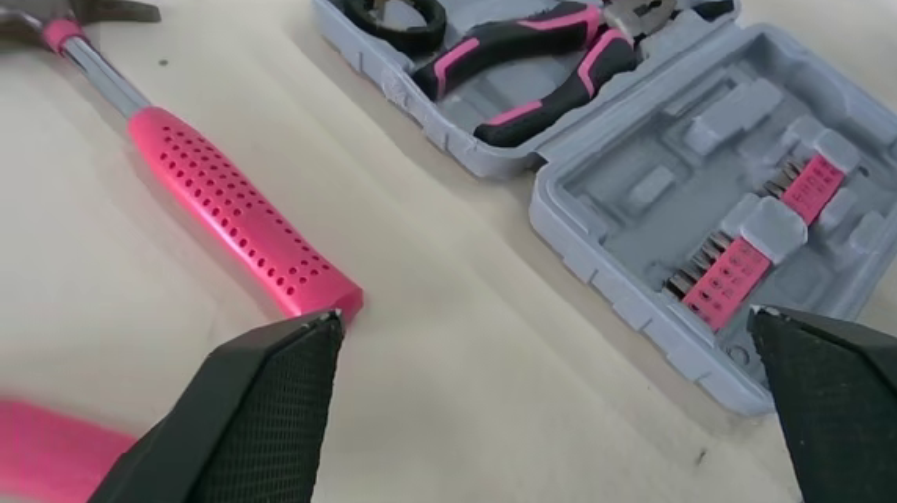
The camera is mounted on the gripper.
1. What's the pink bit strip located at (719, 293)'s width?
0.016 meters
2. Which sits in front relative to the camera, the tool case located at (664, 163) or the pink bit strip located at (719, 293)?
The pink bit strip
